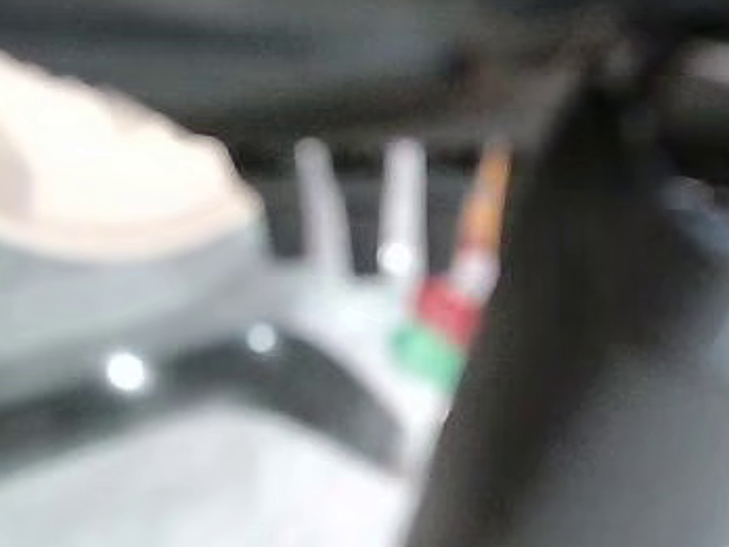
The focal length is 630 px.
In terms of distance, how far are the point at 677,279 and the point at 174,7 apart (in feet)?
0.140

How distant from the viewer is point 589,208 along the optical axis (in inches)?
1.97

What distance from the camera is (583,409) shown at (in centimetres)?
5.1

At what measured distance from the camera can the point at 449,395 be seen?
6.9cm

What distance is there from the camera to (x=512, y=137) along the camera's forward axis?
0.071m

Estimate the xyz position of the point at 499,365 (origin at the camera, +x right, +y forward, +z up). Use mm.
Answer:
(13, 59, -9)

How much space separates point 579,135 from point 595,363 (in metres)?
0.019

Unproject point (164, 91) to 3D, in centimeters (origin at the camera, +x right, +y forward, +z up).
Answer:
(-1.9, 6.5, 1.7)

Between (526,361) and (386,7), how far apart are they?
0.101 ft

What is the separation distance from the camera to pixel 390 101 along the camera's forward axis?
0.214 feet

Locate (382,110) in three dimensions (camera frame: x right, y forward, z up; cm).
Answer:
(0.2, 6.7, 1.7)

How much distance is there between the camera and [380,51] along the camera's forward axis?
0.056m

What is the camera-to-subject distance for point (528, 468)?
56 millimetres

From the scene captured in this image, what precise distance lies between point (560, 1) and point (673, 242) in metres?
0.020

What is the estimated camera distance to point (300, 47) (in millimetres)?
55

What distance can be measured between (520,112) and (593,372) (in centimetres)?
2.9

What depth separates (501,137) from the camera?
0.235 feet
